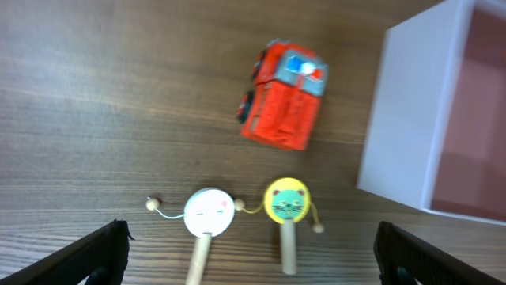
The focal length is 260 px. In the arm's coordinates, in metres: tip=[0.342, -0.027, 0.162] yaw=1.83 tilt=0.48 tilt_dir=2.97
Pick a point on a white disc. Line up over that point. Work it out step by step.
White disc: pixel (209, 209)
Going straight down, the gripper lands at: (217, 171)
Error right in the picture ≈ -0.008 m
Error up in the picture ≈ -0.034 m
Picture right, in the arm's axes = (cos(yaw), sin(yaw)) = (cos(1.83), sin(1.83)) = (-0.256, 0.967)
Picture up, in the arm's axes = (-sin(yaw), cos(yaw)) = (-0.967, -0.256)
Move = error right × picture right + error up × picture up = -0.008 × (-0.256, 0.967) + (-0.034) × (-0.967, -0.256) = (0.035, 0.001) m
Goal = tip + move = (0.342, -0.027) + (0.035, 0.001) = (0.377, -0.026) m
Length of the move = √(0.035² + 0.001²) = 0.035 m
Already lined up (within 0.02 m)? 0.035 ≥ 0.02, so no
